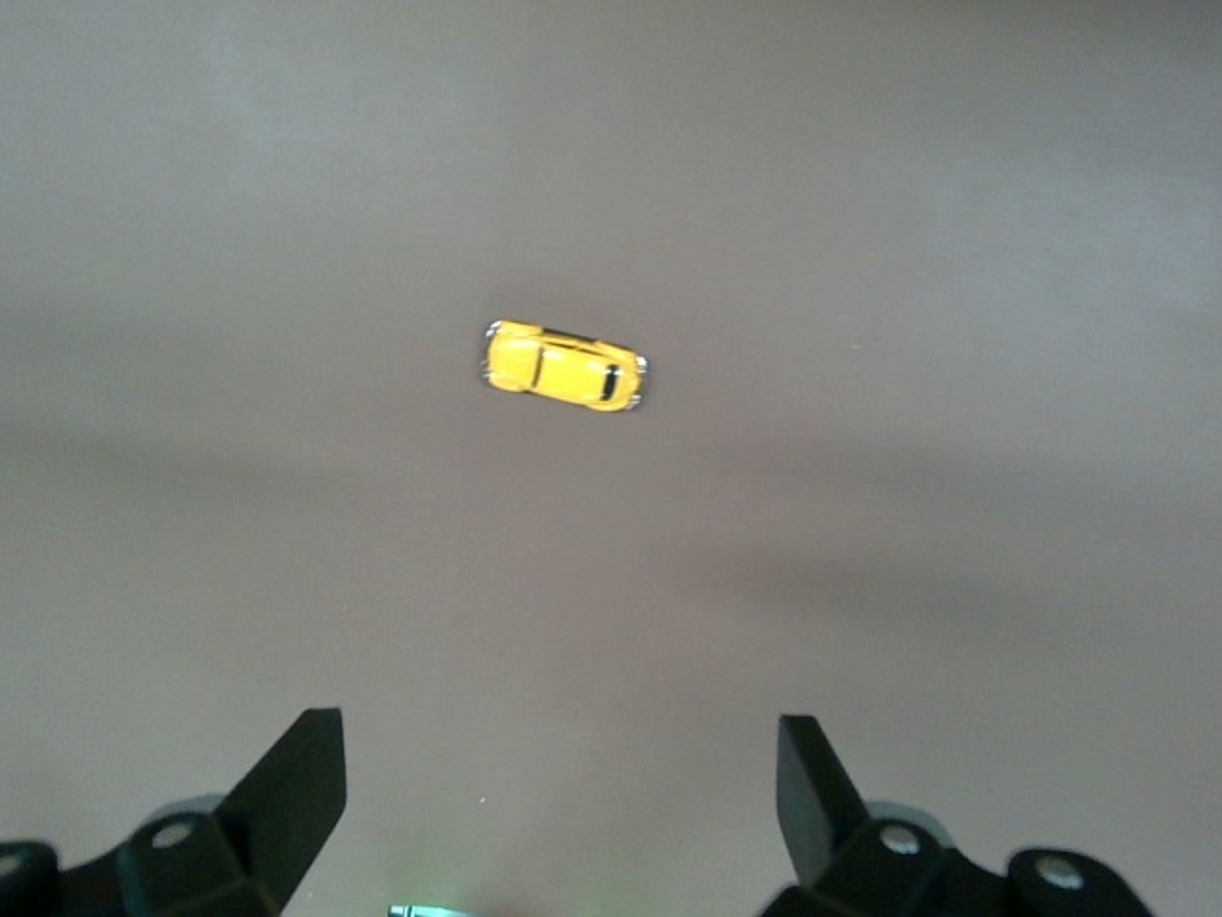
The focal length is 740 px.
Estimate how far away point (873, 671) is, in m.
0.584
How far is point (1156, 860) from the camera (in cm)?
62.8
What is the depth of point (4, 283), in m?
0.512
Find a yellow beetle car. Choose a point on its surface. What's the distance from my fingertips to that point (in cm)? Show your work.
Where the fingertips would meet: pixel (567, 730), depth ≈ 16.4 cm
Yellow beetle car: pixel (592, 373), depth ≈ 49.2 cm
Ahead = object depth − fingertip depth = 49.2 − 16.4 = 32.8 cm
Right of the fingertips ≈ -0.4 cm
Down from the fingertips ≈ -11.8 cm
Distance = √(ahead² + right² + down²) = √(32.8² + (-0.4)² + (-11.8)²) = 34.9 cm
